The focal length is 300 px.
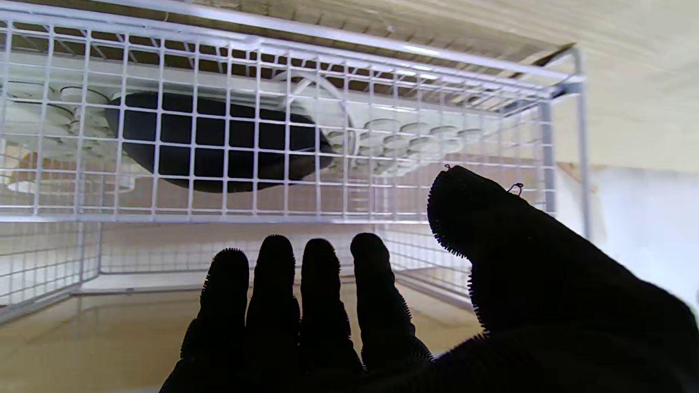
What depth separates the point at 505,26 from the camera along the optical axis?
0.521 ft

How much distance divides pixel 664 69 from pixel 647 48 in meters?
0.048

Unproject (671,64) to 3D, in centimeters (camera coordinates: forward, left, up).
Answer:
(19.9, -22.8, 9.1)

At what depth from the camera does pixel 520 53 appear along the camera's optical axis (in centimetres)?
18.5

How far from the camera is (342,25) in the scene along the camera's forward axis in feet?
0.518

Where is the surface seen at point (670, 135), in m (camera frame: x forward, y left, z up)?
(0.367, -0.416, 0.079)

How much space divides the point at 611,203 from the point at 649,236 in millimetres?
123

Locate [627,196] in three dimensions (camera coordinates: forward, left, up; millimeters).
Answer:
(570, -556, 3)

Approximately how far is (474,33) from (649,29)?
0.096 meters

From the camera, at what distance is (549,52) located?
0.183 meters

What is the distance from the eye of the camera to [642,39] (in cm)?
17.0

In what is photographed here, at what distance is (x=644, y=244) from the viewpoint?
0.572m

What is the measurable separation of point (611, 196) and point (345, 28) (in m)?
0.653

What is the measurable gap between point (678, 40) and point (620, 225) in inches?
20.88

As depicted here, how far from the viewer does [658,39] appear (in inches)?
6.68

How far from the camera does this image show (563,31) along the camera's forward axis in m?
0.164

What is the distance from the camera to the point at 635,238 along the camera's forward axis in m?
0.567
